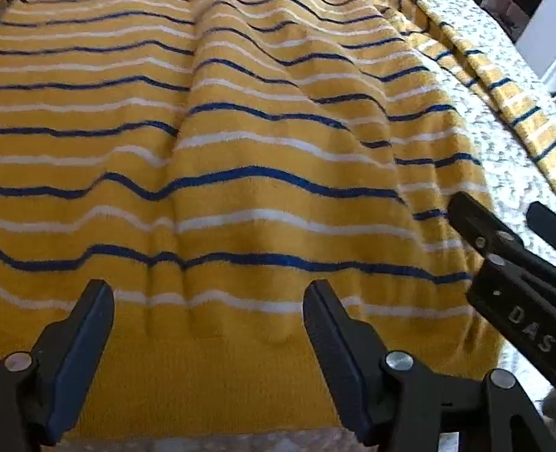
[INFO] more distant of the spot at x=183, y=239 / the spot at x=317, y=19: the spot at x=317, y=19
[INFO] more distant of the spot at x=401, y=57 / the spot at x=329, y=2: the spot at x=329, y=2
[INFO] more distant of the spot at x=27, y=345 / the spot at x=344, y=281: the spot at x=344, y=281
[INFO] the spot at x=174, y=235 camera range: 6.7 in
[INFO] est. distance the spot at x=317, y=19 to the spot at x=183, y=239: 9.8 in
